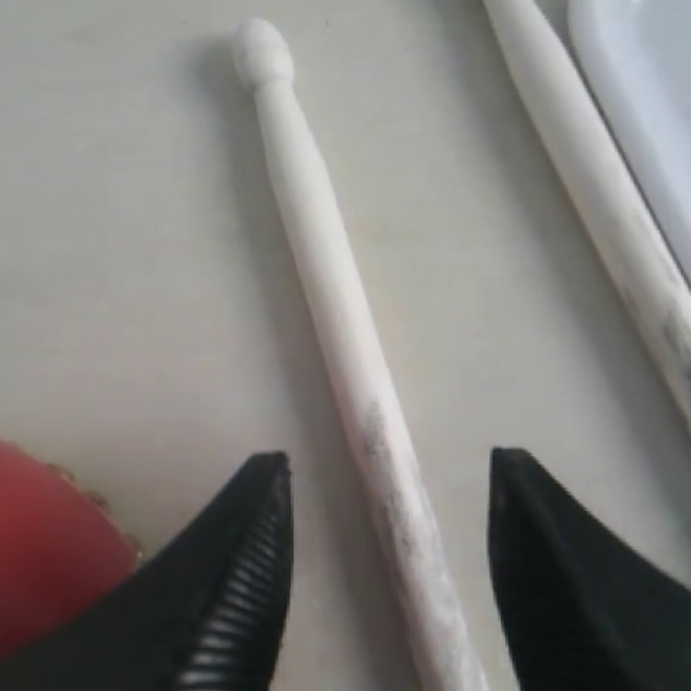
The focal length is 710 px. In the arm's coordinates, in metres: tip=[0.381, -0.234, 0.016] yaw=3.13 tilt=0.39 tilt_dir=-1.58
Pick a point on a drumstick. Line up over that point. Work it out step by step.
Drumstick: pixel (366, 396)
Spot straight below the gripper: (389, 462)
Gap right in the picture ≈ -0.005 m
Gap up in the picture ≈ 0.015 m
Picture right, in the arm's axes = (cos(yaw), sin(yaw)) = (cos(3.13), sin(3.13)) = (-1.000, 0.012)
Picture up, in the arm's axes = (-sin(yaw), cos(yaw)) = (-0.012, -1.000)
Move = gap right · picture right + gap up · picture up = -0.005 · (-1.000, 0.012) + 0.015 · (-0.012, -1.000) = (0.005, -0.015) m
Target = tip + move = (0.381, -0.234) + (0.005, -0.015) = (0.386, -0.249) m
Distance to move = √(0.005² + (-0.015)²) = 0.016 m
Lined up already (within 0.02 m)? 0.016 < 0.02, so yes
